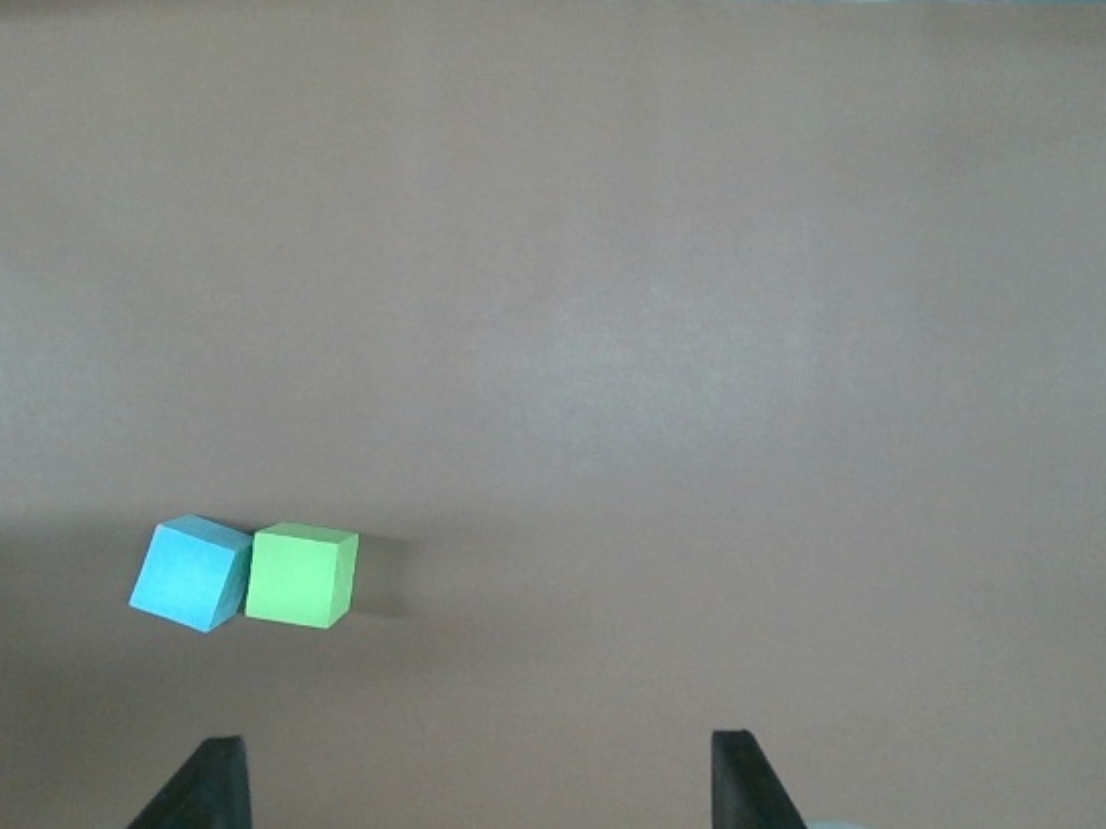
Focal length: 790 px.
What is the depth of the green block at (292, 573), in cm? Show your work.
Real size ~ 7.4 cm
Edges: (251, 569), (354, 581)
Apparent size = sqrt((354 - 251)**2 + (581 - 569)**2) = 104 px
Distance from the camera = focal length * real size / apparent size = 790 * 7.4 / 104 = 56.2 cm
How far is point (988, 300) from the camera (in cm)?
61.2
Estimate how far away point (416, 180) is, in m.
0.600
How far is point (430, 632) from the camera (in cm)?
61.0
